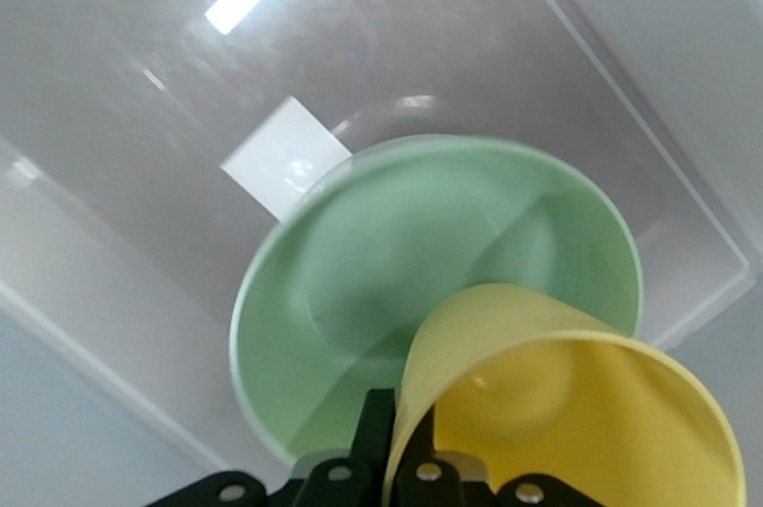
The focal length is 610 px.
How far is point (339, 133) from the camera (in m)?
0.208
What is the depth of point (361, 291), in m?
0.199
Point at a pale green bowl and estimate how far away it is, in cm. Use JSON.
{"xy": [423, 219], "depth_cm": 19.5}
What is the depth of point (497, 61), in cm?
20.7
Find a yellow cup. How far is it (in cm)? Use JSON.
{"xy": [538, 388], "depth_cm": 19.7}
